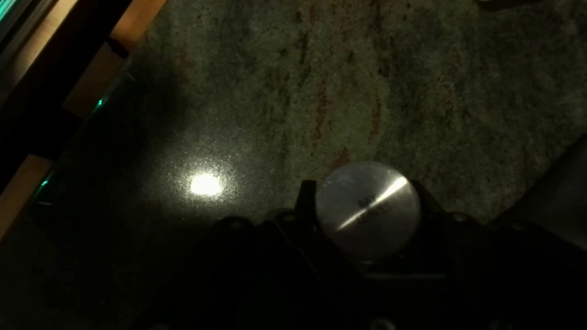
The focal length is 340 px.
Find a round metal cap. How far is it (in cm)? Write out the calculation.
Location: (368, 200)
Opposite edges: (332, 172), (404, 245)
Size in the image = sqrt((404 - 332)^2 + (245 - 172)^2) = 103 px
Real size: about 4.3 cm
Depth = focal length * real size / size in the image = 340 * 4.3 / 103 = 14.2 cm
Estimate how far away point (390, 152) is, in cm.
35.0
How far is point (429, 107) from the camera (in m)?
0.361
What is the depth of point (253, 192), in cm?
33.6
